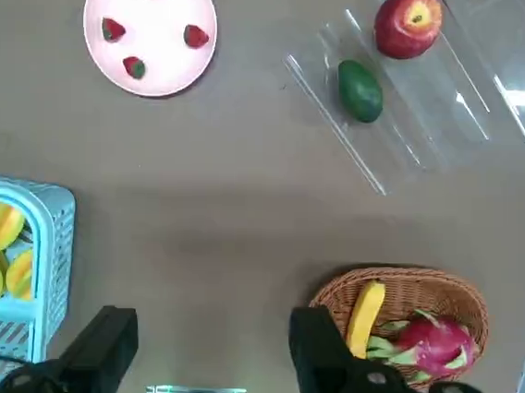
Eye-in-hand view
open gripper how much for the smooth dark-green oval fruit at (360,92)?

2.3 in.

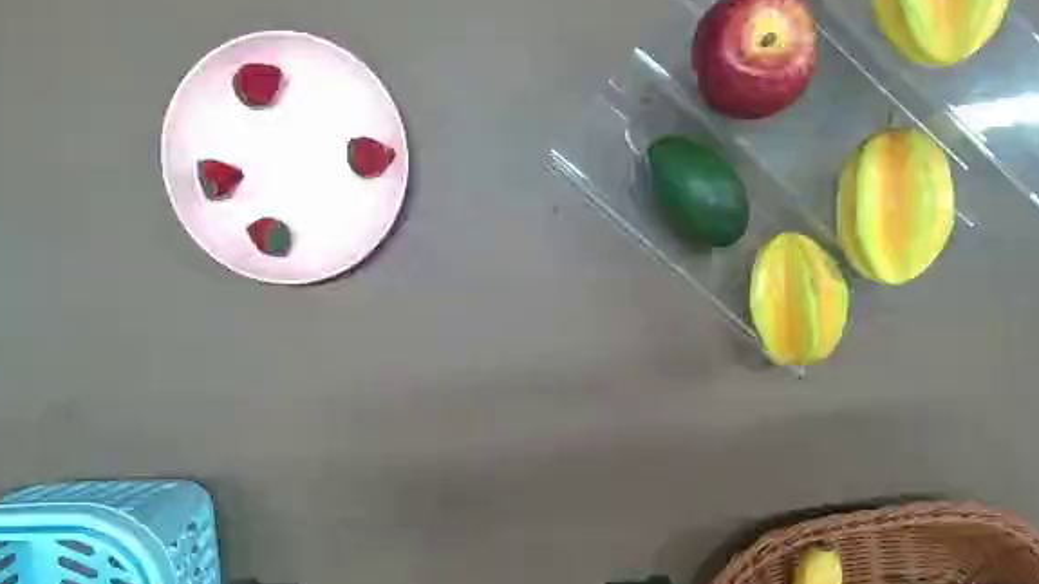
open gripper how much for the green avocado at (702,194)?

2.2 in.

